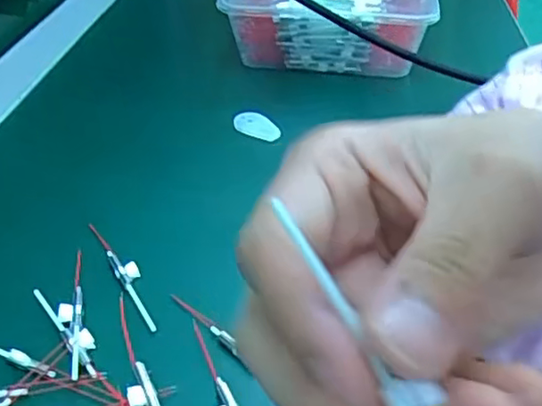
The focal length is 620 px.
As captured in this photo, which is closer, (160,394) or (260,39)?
(160,394)

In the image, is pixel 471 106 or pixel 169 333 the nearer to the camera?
pixel 471 106

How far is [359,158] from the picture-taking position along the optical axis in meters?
0.15

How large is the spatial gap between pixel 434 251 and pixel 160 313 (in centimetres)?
19.7

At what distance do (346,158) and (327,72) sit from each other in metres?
0.36

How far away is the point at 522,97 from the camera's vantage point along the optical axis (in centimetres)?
18.6

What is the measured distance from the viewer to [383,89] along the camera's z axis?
497 mm

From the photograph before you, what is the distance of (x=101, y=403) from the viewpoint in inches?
9.99

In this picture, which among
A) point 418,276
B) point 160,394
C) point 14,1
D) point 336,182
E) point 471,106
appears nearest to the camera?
point 418,276

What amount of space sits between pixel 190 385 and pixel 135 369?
0.02m

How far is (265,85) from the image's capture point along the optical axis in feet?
1.69

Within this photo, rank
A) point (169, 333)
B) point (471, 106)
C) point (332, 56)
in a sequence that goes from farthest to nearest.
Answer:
point (332, 56)
point (169, 333)
point (471, 106)

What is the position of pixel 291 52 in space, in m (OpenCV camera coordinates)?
(0.017, -0.119, 0.491)

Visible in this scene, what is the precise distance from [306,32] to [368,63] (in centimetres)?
5.5

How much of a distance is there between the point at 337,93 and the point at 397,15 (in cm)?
8.3

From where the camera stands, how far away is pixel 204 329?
0.28 m

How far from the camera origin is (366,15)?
1.499 feet

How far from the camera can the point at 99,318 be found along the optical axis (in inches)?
11.31

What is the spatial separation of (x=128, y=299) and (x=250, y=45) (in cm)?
27.8

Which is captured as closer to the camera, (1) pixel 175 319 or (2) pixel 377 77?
(1) pixel 175 319

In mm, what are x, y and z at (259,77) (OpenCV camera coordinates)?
(-9, -104, 509)

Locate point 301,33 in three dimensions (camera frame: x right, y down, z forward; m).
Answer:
(0.024, -0.131, 0.476)

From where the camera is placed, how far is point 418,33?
46.5cm
